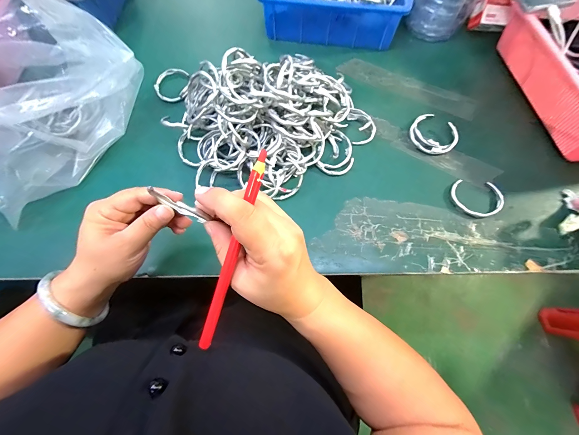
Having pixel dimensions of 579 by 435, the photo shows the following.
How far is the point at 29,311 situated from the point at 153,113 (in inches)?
12.27

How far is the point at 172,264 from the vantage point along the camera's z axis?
0.319 meters

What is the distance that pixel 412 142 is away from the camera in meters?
0.376

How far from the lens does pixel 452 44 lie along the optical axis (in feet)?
1.451

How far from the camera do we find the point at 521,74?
0.394m

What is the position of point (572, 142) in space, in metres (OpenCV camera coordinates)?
(0.385, -0.102, 0.342)

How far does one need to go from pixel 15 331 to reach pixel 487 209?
1.779 feet

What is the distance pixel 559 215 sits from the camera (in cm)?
34.0

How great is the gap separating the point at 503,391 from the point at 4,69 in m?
1.506

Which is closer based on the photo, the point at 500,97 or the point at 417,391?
the point at 417,391

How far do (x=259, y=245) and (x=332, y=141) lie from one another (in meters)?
0.262

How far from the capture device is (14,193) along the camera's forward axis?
30.8 cm

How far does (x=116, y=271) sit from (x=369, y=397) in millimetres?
258

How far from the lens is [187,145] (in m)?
0.383

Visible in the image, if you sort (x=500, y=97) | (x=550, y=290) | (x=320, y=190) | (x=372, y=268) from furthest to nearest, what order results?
(x=550, y=290)
(x=500, y=97)
(x=320, y=190)
(x=372, y=268)

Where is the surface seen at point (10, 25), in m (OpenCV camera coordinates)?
(-0.347, -0.238, 0.312)

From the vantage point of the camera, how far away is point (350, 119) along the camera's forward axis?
1.284 feet

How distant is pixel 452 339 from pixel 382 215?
2.992 ft

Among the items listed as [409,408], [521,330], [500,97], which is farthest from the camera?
[521,330]

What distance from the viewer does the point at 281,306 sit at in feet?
0.647

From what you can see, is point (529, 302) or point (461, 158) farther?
point (529, 302)

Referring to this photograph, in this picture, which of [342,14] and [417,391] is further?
[342,14]

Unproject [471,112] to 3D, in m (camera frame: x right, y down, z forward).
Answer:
(0.287, -0.166, 0.395)
